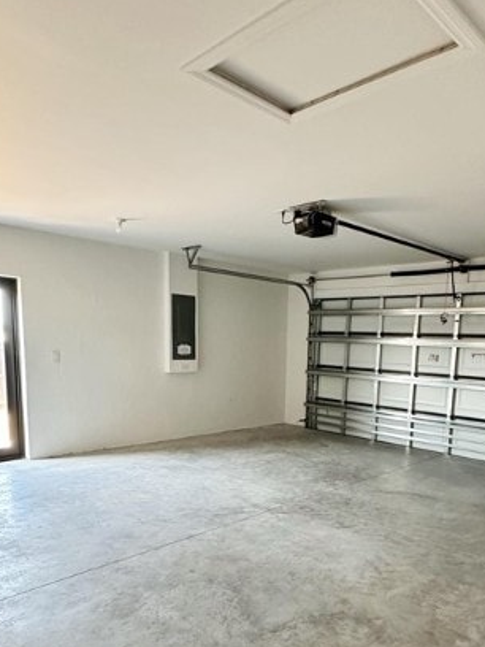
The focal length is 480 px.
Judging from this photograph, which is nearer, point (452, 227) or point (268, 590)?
point (268, 590)

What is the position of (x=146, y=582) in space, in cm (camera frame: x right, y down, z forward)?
(-53, 146, 249)

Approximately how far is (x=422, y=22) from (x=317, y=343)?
5.91 metres

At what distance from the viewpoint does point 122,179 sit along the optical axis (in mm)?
3640

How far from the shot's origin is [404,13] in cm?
173

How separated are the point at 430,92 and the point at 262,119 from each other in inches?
31.0

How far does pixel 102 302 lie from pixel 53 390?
118 cm

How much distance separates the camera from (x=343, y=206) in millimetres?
4094

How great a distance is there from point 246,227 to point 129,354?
2264mm

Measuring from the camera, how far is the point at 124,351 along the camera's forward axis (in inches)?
240

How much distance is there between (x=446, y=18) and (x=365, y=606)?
2.47m

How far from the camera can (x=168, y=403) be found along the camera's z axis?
653 cm

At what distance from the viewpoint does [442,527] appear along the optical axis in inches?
130

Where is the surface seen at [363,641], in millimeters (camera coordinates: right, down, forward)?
(557, 1459, 1913)

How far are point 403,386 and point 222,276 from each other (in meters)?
3.00

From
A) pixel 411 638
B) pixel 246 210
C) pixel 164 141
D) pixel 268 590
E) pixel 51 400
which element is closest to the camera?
pixel 411 638

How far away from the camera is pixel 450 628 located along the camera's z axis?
1993mm

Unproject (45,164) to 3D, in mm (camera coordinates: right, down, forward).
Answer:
(-1213, -934, 3373)

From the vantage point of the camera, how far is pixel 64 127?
110 inches

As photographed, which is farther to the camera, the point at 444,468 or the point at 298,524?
the point at 444,468

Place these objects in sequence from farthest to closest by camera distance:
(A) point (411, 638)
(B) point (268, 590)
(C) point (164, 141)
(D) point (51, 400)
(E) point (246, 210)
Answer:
(D) point (51, 400) > (E) point (246, 210) > (C) point (164, 141) > (B) point (268, 590) > (A) point (411, 638)

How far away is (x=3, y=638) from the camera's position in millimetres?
2005

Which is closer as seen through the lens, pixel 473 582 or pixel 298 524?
pixel 473 582
